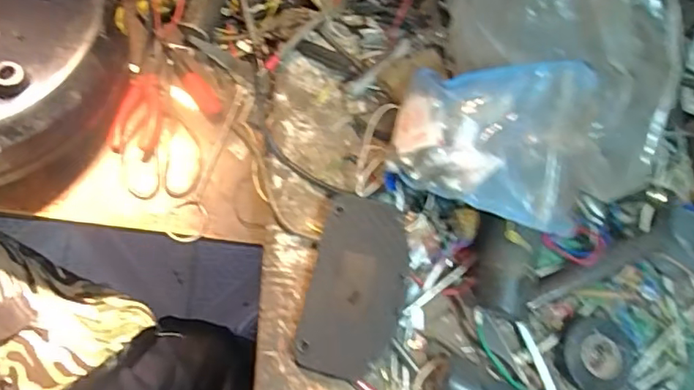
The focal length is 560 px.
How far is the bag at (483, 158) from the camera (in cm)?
53.0
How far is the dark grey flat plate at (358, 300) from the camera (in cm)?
54.4
